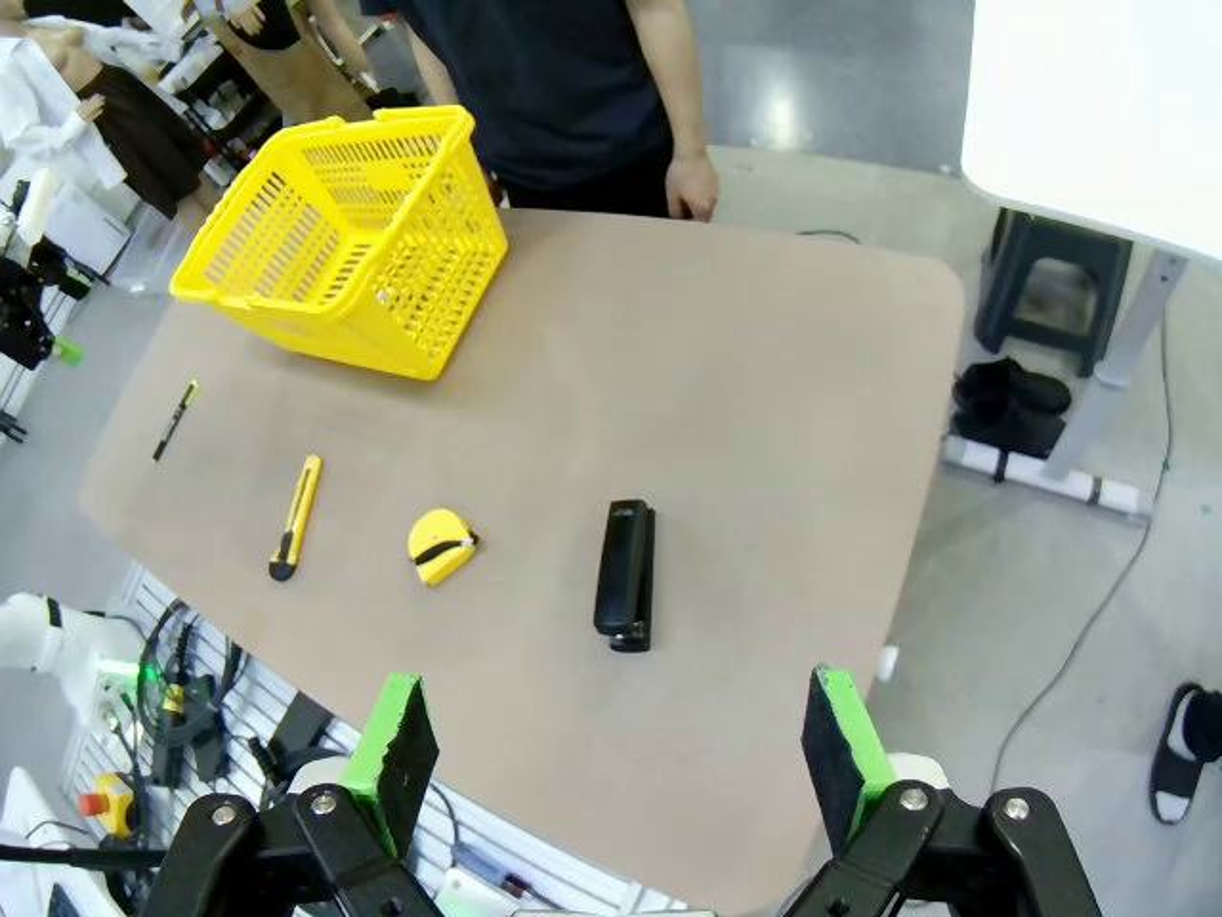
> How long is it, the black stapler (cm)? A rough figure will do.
12 cm
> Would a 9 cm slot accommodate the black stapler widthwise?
yep
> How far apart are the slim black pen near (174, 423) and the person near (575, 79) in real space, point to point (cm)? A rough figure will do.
74 cm
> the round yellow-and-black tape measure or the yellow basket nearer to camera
the round yellow-and-black tape measure
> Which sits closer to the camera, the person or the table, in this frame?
the table
